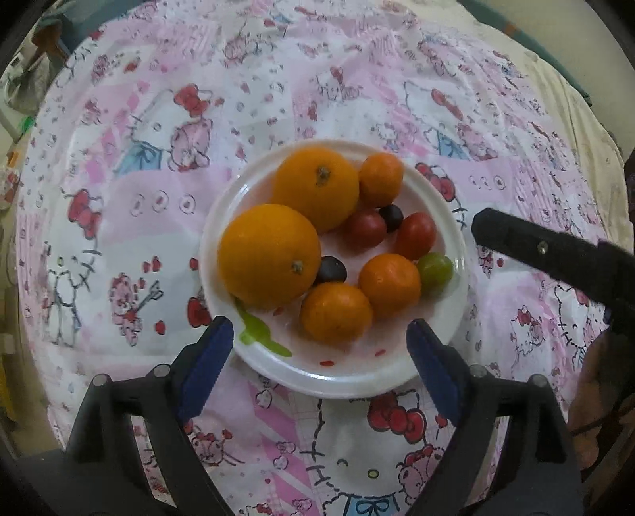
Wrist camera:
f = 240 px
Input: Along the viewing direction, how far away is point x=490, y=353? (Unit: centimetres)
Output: 17.0 cm
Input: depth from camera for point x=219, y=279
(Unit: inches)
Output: 5.9 in
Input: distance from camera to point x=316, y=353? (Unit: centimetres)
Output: 15.4 cm
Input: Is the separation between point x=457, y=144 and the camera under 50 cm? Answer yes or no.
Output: yes
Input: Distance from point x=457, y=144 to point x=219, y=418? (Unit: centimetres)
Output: 35.8 cm
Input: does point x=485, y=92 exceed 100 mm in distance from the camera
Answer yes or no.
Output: yes
